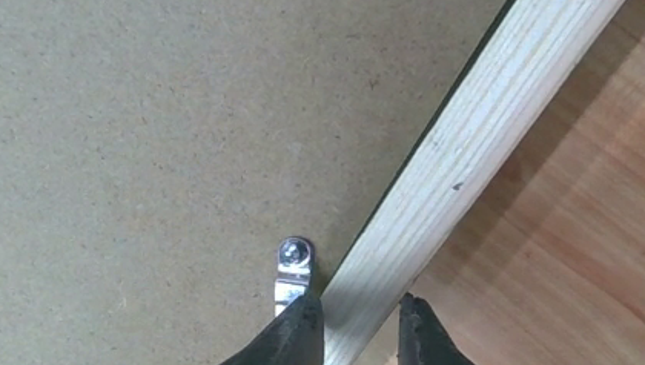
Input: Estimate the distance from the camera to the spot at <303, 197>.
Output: 16.7cm.
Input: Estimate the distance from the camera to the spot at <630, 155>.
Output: 13.1cm.
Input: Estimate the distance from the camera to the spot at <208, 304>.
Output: 18.8cm.
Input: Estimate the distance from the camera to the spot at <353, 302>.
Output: 14.7cm.
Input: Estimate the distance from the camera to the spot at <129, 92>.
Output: 18.1cm.
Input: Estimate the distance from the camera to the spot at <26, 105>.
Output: 19.6cm.
